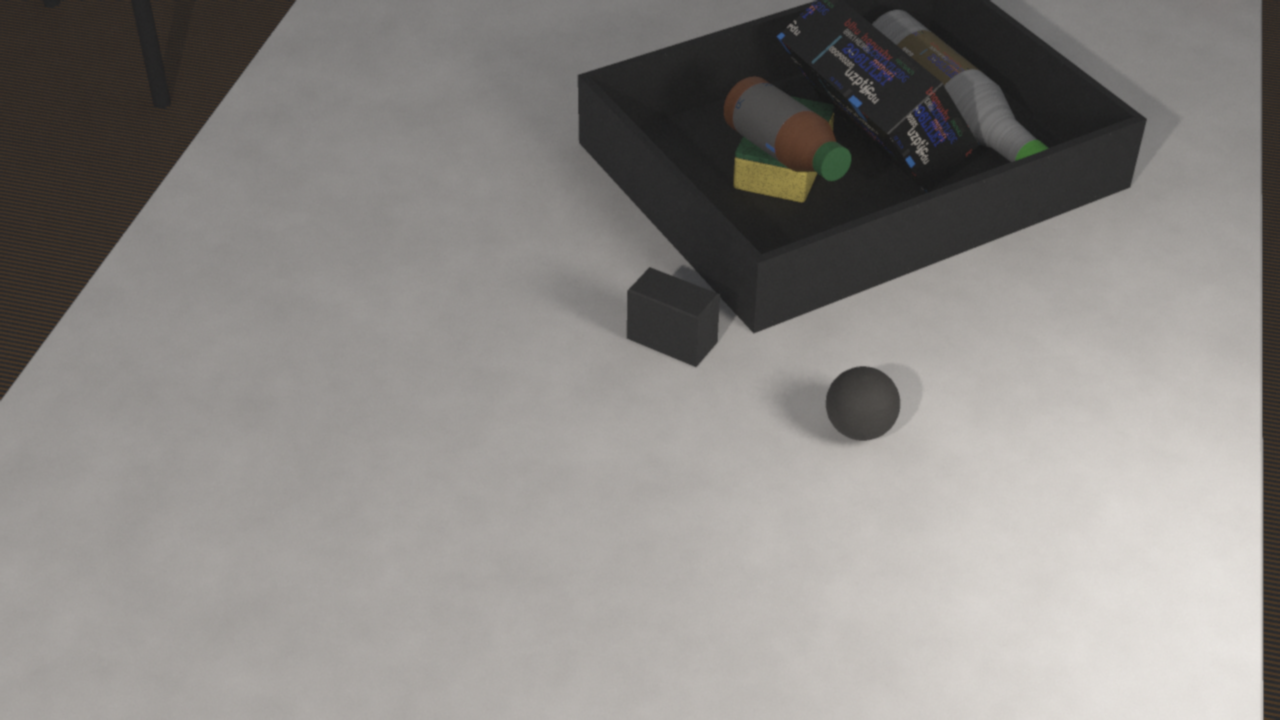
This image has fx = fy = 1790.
what depth is the bottle at x=785, y=129 at
Report lengths in meters. 1.50 meters
What distance separates the block at x=672, y=316 from the camera in meters? 1.41 meters
distance the ball at x=863, y=403 and the spot at pixel x=1030, y=124
Report lengths in meters. 0.47 meters
Under 0.8 meters from the camera, the ball at x=863, y=403? Reply YES or NO. NO
How far into the scene is the spot at pixel x=1011, y=62, counting from the camera in meters? 1.68 meters
